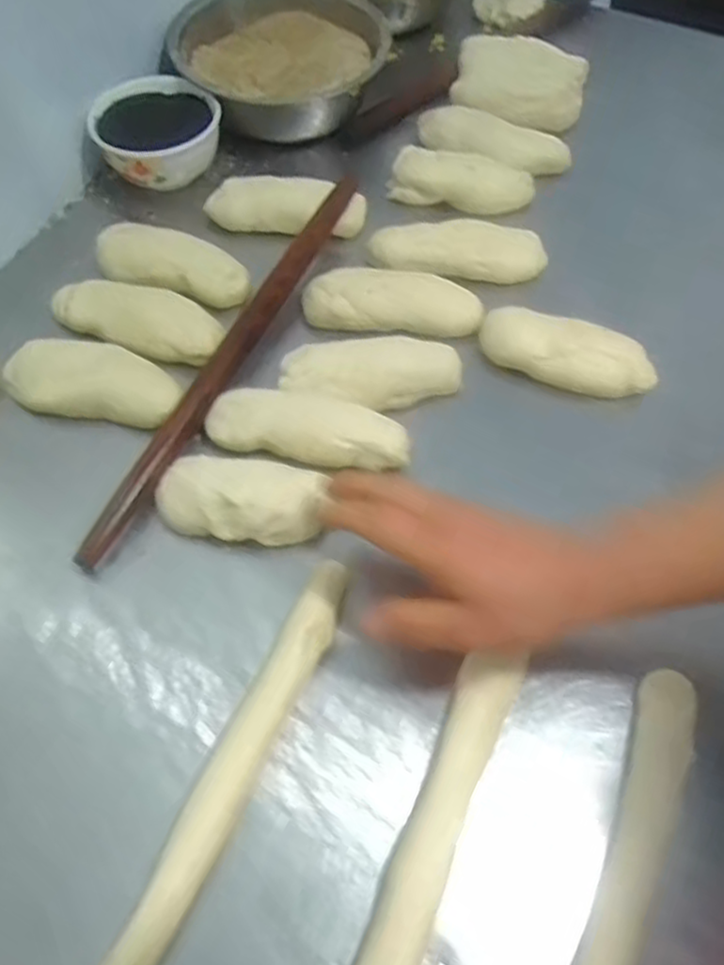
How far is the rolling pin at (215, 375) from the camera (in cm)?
57.4
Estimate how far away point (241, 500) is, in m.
0.48
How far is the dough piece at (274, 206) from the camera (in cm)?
65.6
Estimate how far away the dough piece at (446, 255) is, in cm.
62.6
